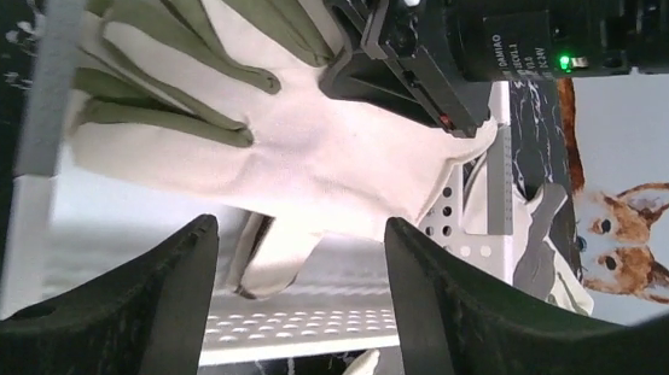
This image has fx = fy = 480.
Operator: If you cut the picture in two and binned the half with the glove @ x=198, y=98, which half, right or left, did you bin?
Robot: left
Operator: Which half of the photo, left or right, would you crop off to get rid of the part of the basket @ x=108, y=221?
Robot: left
